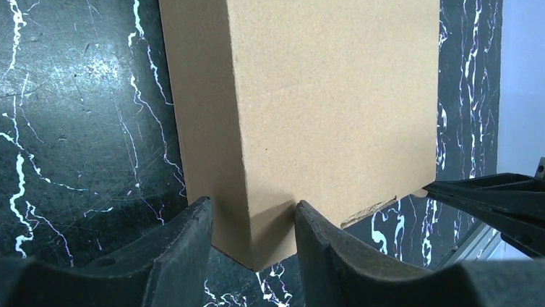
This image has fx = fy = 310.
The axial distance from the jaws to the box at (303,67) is 0.045 metres.
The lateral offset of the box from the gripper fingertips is 0.024 metres right.
